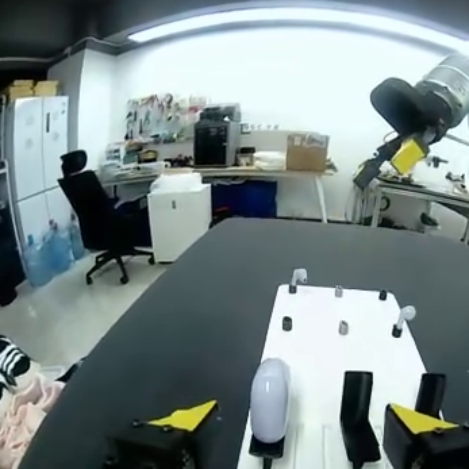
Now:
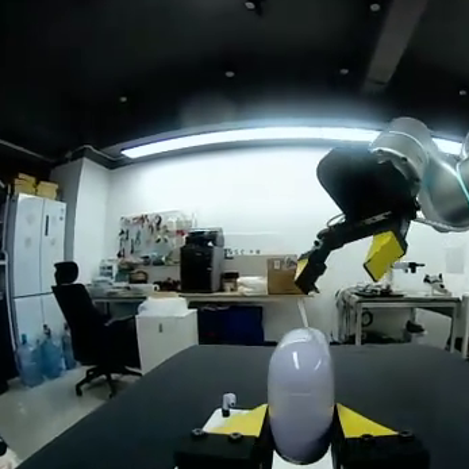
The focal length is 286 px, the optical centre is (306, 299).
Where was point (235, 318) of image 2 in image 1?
[250, 192]
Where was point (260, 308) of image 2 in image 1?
[275, 183]
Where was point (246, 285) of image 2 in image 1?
[263, 160]
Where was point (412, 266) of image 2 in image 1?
[436, 161]
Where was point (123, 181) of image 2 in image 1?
[130, 65]
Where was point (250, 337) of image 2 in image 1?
[264, 210]
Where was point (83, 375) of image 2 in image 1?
[92, 262]
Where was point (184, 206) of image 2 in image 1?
[198, 86]
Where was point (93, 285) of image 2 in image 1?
[101, 170]
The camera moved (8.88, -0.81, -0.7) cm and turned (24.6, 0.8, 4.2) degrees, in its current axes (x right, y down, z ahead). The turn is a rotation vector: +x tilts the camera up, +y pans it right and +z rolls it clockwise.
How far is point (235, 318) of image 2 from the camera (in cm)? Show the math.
In image 1: (250, 192)
Lens distortion: too large to triangulate
Depth by eye: about 285.0 cm
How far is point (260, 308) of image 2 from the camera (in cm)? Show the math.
In image 1: (275, 183)
Lens distortion: too large to triangulate
Depth by eye: about 304.5 cm
